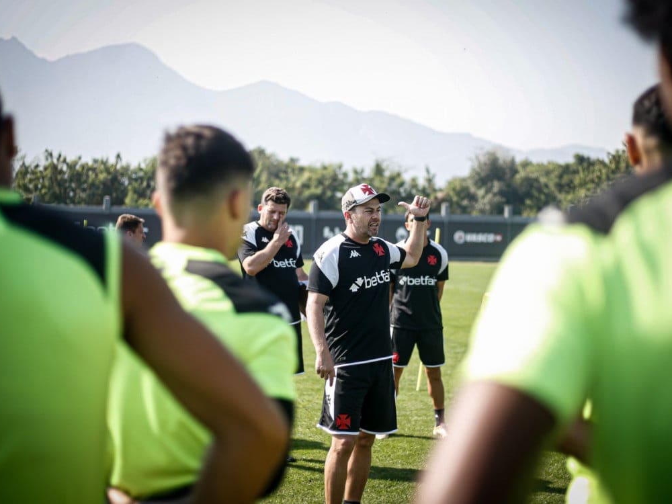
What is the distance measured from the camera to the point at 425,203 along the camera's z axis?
22.5 ft

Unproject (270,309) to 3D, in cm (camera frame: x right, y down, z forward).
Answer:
(-20, 18, 200)

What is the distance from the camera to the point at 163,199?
2.17m

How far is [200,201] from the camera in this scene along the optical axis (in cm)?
212

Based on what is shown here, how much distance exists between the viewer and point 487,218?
46344 mm

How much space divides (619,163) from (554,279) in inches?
2959

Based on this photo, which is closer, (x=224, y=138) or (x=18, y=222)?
(x=18, y=222)

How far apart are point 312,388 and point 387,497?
459 cm

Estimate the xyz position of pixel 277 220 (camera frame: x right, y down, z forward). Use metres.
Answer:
(-0.74, -0.40, 8.22)

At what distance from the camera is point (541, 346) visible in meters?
0.99

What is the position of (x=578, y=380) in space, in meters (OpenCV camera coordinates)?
(0.38, 0.20, 1.00)

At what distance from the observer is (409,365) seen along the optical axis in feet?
42.1

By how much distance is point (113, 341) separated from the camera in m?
1.39

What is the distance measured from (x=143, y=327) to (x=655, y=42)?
115 cm

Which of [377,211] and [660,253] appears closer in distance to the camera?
[660,253]

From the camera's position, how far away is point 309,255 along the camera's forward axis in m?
39.9

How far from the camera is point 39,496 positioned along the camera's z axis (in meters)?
1.39

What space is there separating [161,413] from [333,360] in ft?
13.9

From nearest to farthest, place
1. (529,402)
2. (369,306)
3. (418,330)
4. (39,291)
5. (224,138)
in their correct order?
(529,402) → (39,291) → (224,138) → (369,306) → (418,330)

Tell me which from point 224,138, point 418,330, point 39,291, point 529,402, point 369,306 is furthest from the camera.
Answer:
point 418,330

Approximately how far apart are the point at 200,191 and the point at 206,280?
11.5 inches

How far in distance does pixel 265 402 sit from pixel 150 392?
652 mm

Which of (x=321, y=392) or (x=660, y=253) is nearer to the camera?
(x=660, y=253)
